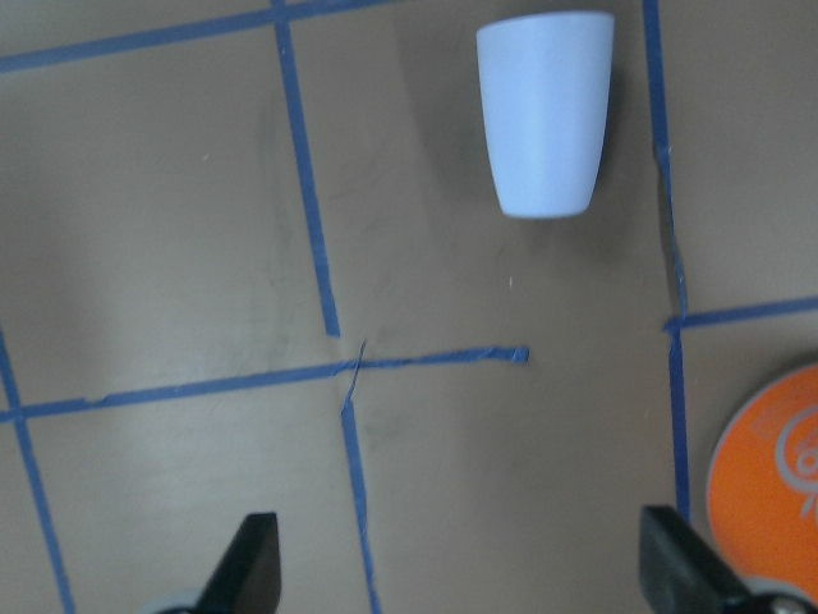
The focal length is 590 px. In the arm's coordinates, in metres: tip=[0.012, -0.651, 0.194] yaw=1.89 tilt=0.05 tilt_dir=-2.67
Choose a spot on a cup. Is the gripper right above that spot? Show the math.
Cup: pixel (543, 63)
Where the gripper would land: (437, 386)
Error right in the picture ≈ 0.059 m
Error up in the picture ≈ 0.175 m
Picture right, in the arm's axes = (cos(yaw), sin(yaw)) = (cos(1.89), sin(1.89)) = (-0.314, 0.949)
Picture up, in the arm's axes = (-sin(yaw), cos(yaw)) = (-0.949, -0.314)
Move = error right · picture right + error up · picture up = 0.059 · (-0.314, 0.949) + 0.175 · (-0.949, -0.314) = (-0.185, 0.001) m
New position = tip + move = (0.012, -0.651) + (-0.185, 0.001) = (-0.173, -0.650) m
Length of the move = √((-0.185)² + 0.001²) = 0.185 m
Lined up (within 0.02 m)? 0.185 ≥ 0.02, so no
